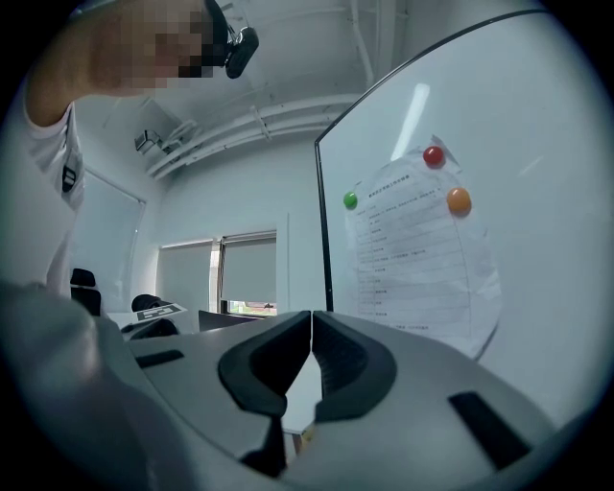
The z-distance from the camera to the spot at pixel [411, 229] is 7.0 in.
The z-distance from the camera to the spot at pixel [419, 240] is 6.5 in.
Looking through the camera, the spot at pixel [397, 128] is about 7.8 in away.
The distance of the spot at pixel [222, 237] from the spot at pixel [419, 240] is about 66.4 in.
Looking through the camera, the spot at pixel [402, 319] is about 6.2 in away.
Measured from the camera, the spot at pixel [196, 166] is 69.4 in away.
